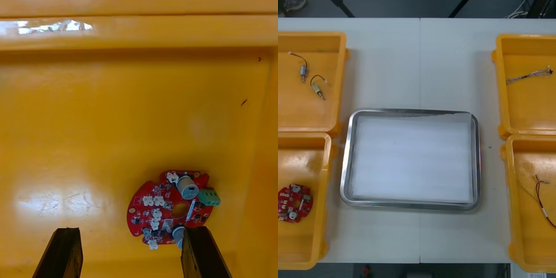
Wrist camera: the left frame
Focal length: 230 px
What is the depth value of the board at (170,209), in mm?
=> 222
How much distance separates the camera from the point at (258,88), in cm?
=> 19.6
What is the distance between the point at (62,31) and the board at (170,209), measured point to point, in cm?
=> 17.8
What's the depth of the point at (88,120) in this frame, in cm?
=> 19.4
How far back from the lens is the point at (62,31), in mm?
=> 110
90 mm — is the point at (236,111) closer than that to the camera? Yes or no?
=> no
